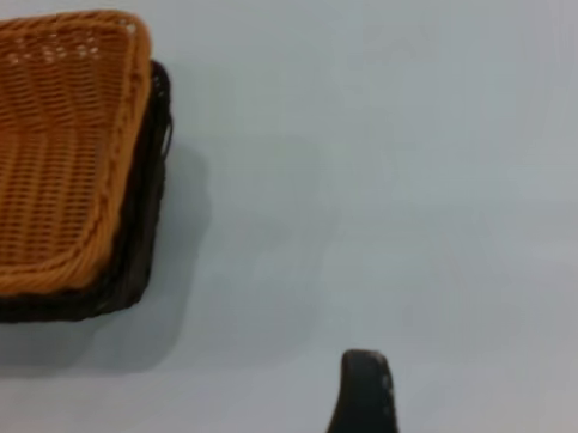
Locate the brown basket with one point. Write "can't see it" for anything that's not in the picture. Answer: [11, 148]
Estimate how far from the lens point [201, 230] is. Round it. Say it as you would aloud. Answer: twenty-two inches
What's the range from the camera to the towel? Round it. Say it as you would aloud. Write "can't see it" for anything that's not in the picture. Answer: can't see it
